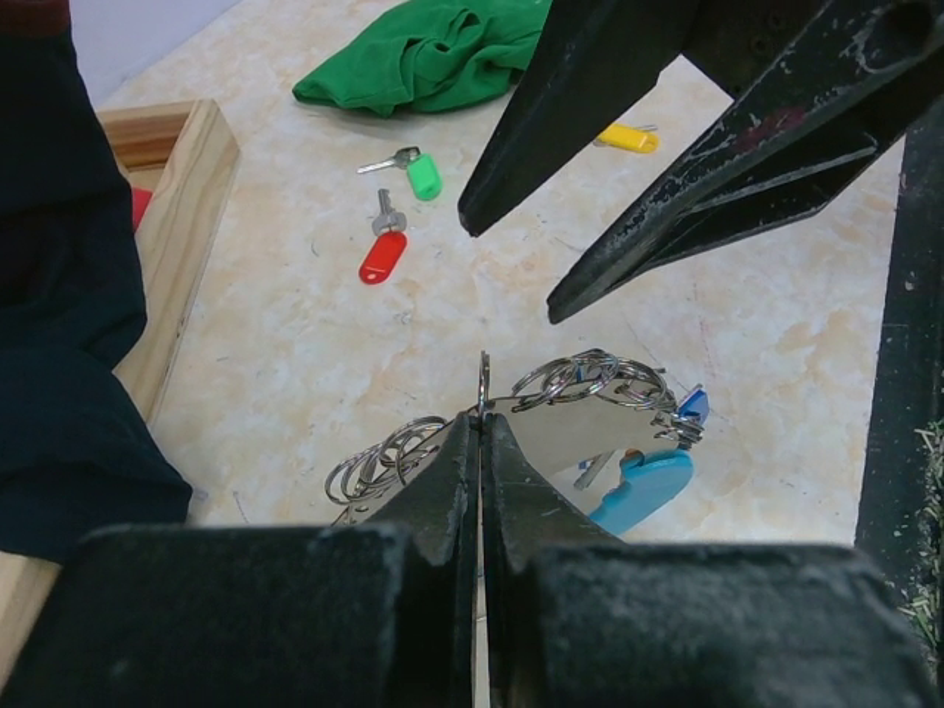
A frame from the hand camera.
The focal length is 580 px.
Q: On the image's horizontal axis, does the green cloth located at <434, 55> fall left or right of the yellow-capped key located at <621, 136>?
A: Left.
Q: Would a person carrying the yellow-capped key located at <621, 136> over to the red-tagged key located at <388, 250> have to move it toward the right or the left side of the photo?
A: Left.
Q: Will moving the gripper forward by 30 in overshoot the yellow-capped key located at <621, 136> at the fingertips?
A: Yes.
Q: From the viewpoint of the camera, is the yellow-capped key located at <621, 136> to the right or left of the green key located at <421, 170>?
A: Right.
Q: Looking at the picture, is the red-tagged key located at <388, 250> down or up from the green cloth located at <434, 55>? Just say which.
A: Down.
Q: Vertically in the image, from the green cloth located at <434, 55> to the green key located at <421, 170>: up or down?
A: Down.
